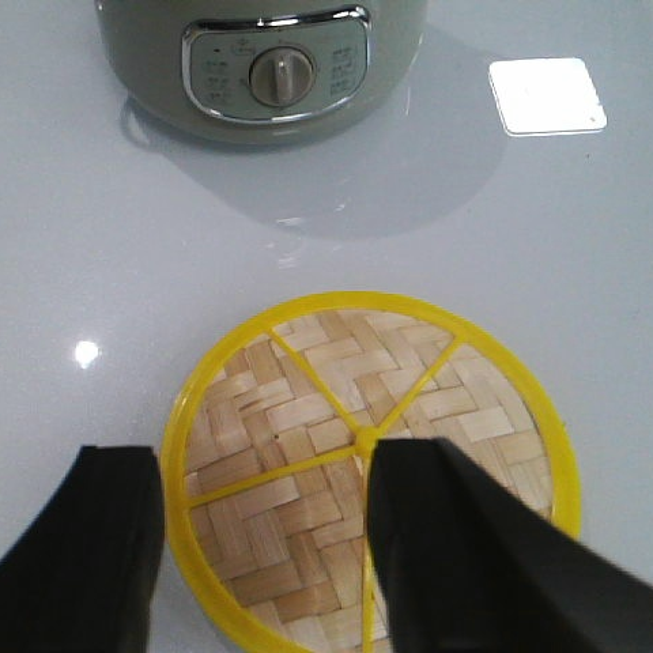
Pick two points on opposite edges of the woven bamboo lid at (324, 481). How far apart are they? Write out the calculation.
Real size ≈ 22.2 cm
Edge pixels: (182, 570), (517, 362)
Size in the image = √((517 − 182)² + (570 − 362)²) = 394 px
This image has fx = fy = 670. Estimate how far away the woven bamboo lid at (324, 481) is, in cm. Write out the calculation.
Distance from the camera = focal length × real size ÷ size in the image = 670 × 22.2 ÷ 394 = 37.8 cm
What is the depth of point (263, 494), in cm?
34.4
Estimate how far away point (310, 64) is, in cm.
42.1
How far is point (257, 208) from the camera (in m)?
0.483
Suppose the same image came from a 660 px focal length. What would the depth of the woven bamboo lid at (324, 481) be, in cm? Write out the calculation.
Distance from the camera = focal length × real size ÷ size in the image = 660 × 22.2 ÷ 394 = 37.2 cm
